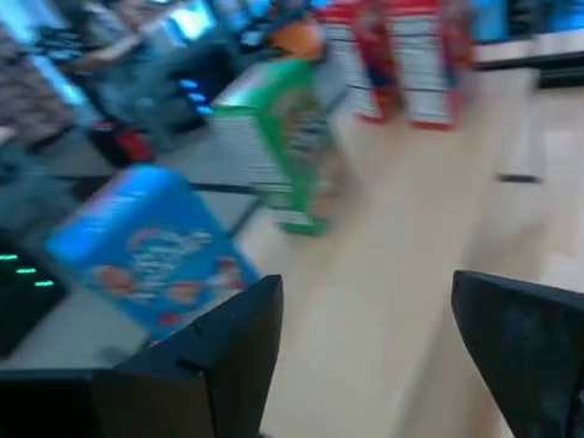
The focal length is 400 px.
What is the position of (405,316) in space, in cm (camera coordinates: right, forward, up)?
(7.1, 23.7, -6.1)

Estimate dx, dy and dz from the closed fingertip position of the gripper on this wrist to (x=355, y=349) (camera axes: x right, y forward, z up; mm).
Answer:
(18, 129, -60)

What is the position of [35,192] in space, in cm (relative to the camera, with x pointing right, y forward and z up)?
(-180.7, 296.1, 18.5)

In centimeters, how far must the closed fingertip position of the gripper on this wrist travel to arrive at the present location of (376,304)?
15.5

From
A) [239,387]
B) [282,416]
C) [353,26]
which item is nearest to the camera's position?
[239,387]

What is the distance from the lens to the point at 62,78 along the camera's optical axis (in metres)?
3.29

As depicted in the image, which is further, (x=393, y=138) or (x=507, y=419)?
(x=393, y=138)

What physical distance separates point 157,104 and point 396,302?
3.62m

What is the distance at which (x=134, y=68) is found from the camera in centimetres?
332.9

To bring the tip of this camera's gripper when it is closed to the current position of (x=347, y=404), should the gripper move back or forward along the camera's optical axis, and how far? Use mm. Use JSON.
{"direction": "forward", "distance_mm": 106}

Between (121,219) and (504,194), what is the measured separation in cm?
42.9

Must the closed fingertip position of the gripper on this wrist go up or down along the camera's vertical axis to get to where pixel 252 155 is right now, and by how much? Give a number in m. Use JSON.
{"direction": "up", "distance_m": 0.066}

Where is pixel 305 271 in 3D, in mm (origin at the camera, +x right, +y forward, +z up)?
(11, 305, -41)

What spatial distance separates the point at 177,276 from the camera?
244mm

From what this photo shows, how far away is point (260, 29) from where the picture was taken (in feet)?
10.73

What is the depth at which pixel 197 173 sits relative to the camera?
3.03 metres

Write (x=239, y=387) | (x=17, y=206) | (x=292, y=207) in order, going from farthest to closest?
(x=17, y=206) → (x=292, y=207) → (x=239, y=387)

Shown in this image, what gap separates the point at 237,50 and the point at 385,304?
11.991 feet

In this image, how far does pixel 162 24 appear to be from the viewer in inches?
129.31

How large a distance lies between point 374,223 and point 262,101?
12.6 cm

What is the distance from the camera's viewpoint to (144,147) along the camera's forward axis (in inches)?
143.35

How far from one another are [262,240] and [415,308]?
161 millimetres

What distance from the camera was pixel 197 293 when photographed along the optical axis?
0.839 feet

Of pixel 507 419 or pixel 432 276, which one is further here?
pixel 432 276

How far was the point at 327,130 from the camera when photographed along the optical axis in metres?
0.33

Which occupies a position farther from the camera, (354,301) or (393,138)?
(393,138)

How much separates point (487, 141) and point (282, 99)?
0.17 metres
